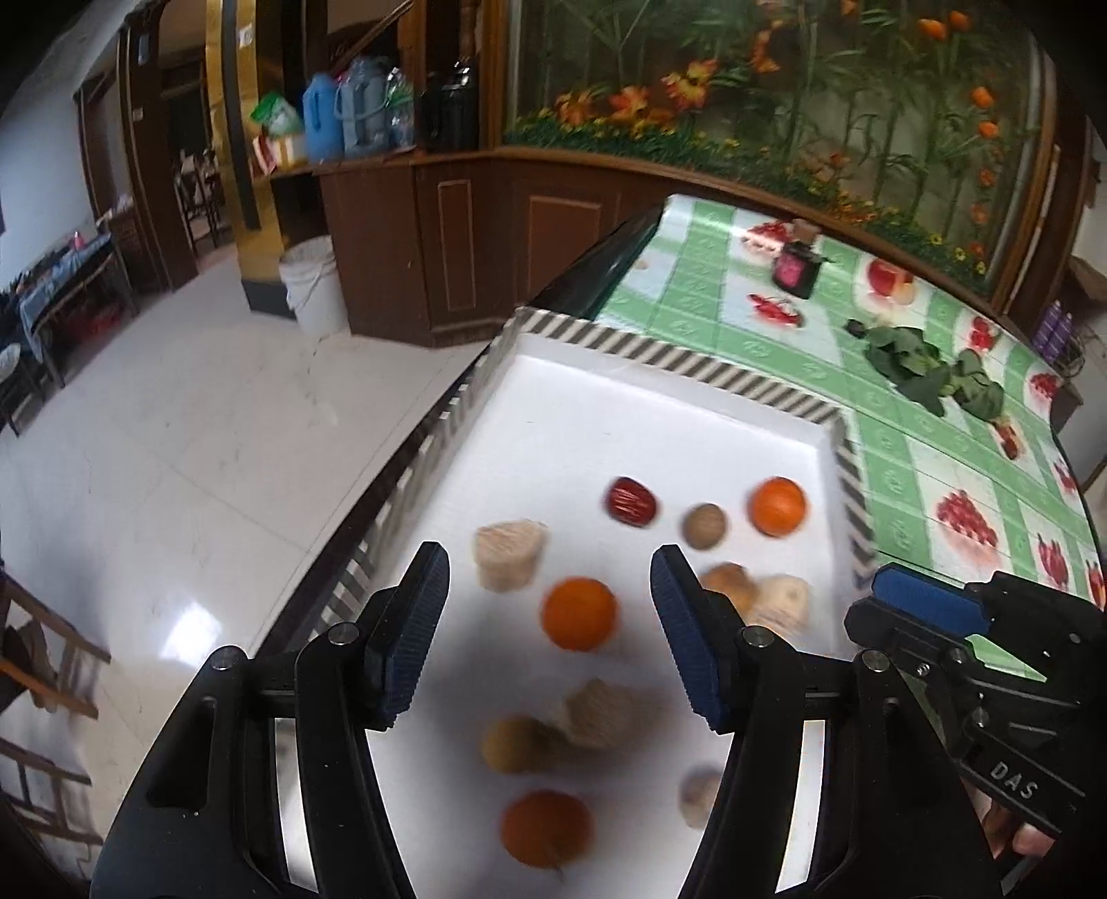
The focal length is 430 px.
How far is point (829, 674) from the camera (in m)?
0.065
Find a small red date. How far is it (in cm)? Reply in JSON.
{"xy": [632, 503], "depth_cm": 19.8}
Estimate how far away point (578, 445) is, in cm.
23.8
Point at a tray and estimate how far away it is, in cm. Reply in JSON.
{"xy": [566, 404], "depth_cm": 25.8}
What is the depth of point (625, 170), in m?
1.034
